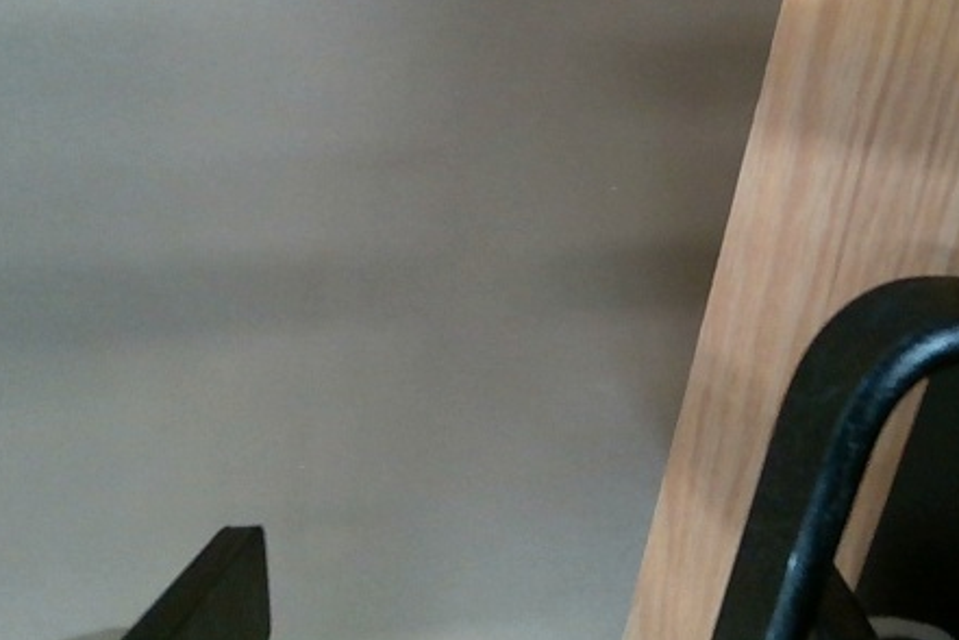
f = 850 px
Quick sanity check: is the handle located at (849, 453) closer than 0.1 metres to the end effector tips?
yes
